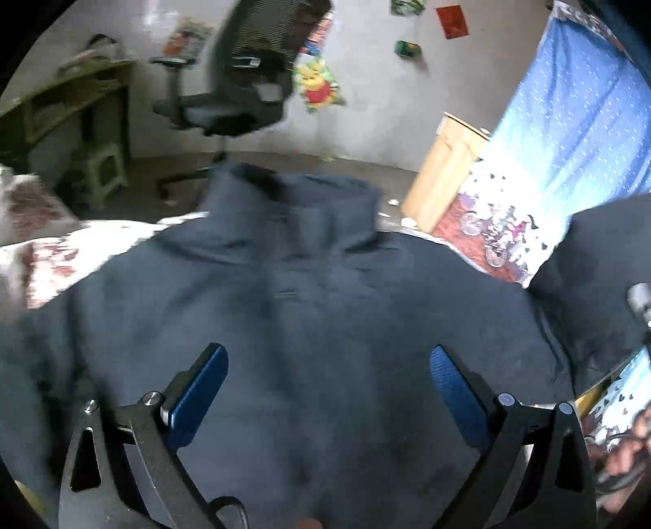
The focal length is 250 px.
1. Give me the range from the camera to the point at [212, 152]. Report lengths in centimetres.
~139cm
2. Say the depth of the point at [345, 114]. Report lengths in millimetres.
~1520mm
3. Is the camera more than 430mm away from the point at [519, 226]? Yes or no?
yes
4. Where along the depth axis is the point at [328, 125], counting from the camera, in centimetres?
~155cm
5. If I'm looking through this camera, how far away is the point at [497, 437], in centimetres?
~5cm
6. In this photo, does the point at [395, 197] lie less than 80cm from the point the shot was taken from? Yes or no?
no
